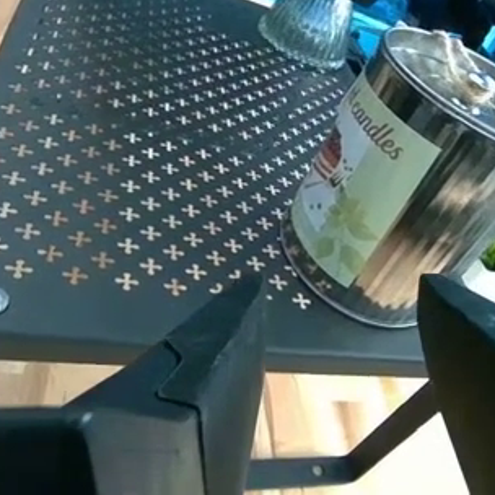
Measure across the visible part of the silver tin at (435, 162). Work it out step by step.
Actual size ≈ 11.6 cm
Edge pixels: (348, 315), (493, 62)
Apparent size = √((493 − 348)² + (315 − 62)²) = 292 px
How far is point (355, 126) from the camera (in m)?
0.178
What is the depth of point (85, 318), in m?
0.158
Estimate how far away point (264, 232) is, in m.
0.223
